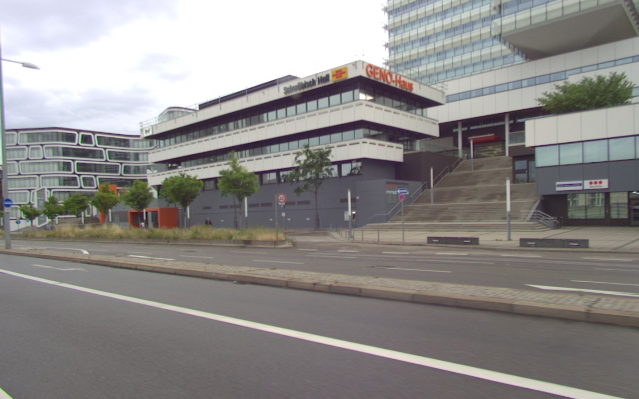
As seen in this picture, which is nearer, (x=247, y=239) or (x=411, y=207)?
(x=247, y=239)

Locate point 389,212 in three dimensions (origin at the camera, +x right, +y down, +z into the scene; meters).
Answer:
(7.37, 1.36, 47.01)

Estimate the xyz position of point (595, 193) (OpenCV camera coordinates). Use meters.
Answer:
(23.35, -0.50, 37.58)

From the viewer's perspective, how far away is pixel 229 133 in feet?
215

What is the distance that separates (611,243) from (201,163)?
189 ft

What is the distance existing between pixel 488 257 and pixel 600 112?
26.4 meters

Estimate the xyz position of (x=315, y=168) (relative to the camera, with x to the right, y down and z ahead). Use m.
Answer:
(-0.39, -3.14, 47.44)

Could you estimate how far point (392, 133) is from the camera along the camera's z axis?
59317 mm

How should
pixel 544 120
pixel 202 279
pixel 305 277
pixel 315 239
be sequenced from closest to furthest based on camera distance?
pixel 305 277, pixel 202 279, pixel 315 239, pixel 544 120

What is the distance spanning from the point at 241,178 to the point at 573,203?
28.7 meters

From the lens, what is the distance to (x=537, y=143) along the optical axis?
38.9 metres

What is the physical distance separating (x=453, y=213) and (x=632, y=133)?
15.4 meters

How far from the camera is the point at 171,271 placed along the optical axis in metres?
13.6

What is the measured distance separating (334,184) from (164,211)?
3438 cm

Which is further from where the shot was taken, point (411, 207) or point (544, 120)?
point (411, 207)

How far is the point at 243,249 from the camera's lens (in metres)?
24.6

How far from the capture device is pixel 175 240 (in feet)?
118

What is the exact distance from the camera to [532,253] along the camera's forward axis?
1855 centimetres

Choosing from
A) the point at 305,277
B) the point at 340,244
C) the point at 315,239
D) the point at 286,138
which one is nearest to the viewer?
the point at 305,277

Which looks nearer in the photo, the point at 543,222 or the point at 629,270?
the point at 629,270

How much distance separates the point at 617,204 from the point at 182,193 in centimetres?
3704

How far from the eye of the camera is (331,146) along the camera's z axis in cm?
5152

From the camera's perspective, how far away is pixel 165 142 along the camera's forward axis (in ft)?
254
